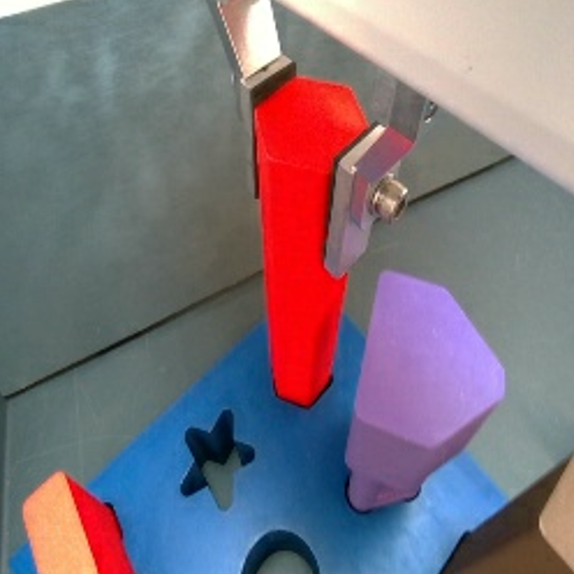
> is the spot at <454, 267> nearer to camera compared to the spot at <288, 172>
No
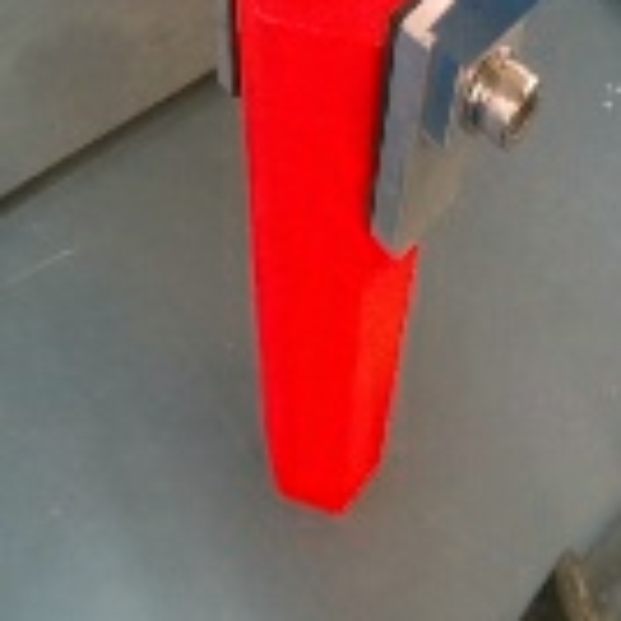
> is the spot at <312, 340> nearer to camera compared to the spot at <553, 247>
Yes
